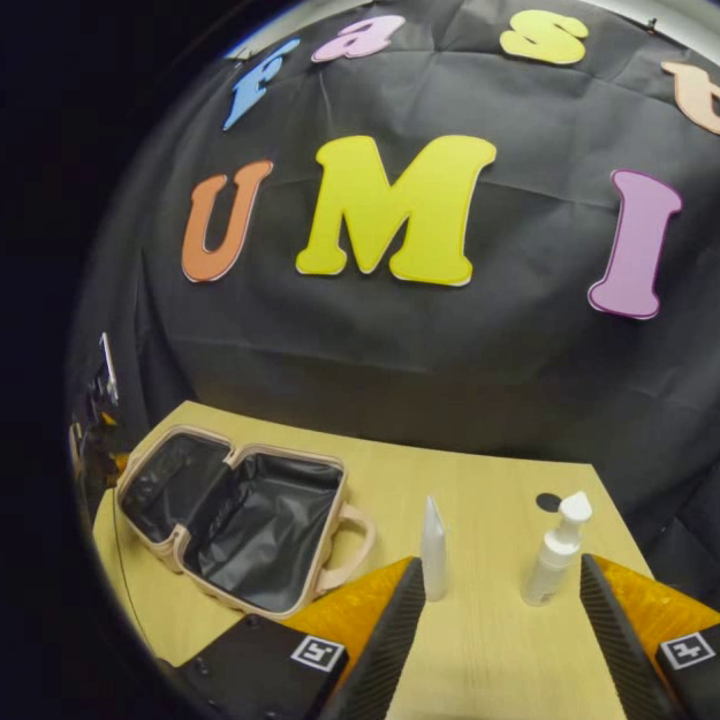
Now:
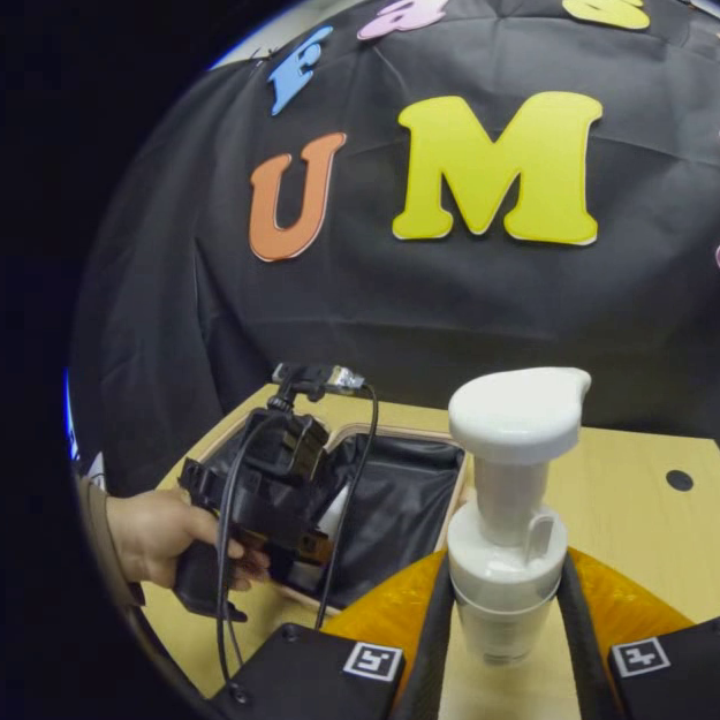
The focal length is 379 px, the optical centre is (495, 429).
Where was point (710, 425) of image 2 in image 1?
[586, 451]
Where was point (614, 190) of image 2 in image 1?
[497, 232]
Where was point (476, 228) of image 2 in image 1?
[365, 267]
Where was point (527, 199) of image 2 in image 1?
[411, 242]
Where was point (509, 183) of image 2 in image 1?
[398, 226]
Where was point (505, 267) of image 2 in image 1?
[387, 305]
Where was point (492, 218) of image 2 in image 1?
[380, 258]
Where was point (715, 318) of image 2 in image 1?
[588, 352]
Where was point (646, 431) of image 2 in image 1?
[519, 457]
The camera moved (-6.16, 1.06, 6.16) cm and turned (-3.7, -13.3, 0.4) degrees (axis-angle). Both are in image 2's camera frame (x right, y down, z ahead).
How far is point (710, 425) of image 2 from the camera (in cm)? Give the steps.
Same point in image 1: (586, 451)
Lens distortion: too large to triangulate
Estimated depth: about 72.0 cm
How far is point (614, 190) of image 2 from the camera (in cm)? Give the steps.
Same point in image 1: (497, 232)
Lens distortion: too large to triangulate
Estimated depth: about 48.6 cm
